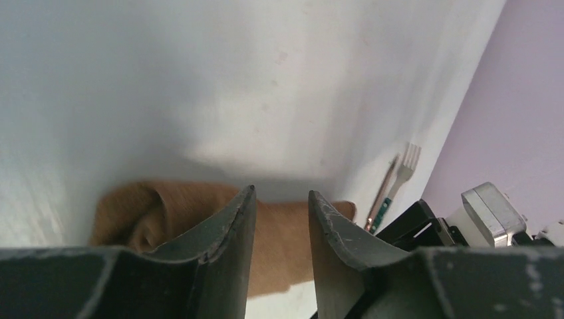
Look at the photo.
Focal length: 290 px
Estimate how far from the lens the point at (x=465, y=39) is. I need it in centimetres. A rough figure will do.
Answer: About 44 centimetres.
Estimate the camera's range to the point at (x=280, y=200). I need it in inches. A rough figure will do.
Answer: Close to 9 inches.
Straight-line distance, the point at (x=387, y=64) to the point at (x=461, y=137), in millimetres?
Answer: I'd say 565 millimetres.
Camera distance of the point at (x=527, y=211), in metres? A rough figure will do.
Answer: The depth is 0.67 metres.
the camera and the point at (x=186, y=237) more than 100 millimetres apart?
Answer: no
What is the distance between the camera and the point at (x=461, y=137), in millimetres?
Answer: It's roughly 718 millimetres from the lens.
